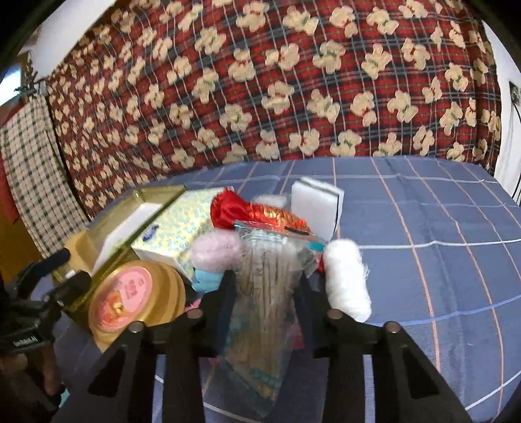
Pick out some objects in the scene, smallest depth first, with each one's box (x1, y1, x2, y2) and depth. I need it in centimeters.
- round gold container: [88, 260, 186, 351], 13.9 cm
- white yarn roll: [323, 239, 372, 322], 14.6 cm
- pink fluffy ball: [190, 229, 242, 273], 15.4 cm
- red shiny wrapped candy: [210, 188, 311, 232], 15.6 cm
- floral cardboard box: [132, 188, 224, 281], 19.2 cm
- white sponge block: [291, 177, 344, 241], 19.7 cm
- gold tray: [53, 185, 186, 326], 32.6 cm

